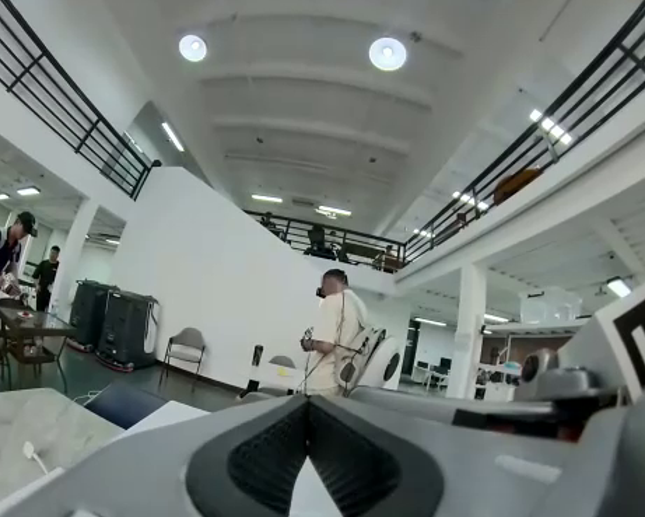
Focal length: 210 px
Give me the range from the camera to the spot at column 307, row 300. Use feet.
about 10.5 ft
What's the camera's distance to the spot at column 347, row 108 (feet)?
about 13.9 ft
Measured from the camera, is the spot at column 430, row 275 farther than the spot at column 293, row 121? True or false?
false
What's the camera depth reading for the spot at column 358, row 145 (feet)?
about 16.5 ft
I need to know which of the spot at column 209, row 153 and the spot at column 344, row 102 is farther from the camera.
the spot at column 209, row 153
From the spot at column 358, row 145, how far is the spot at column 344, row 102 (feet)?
about 3.7 ft
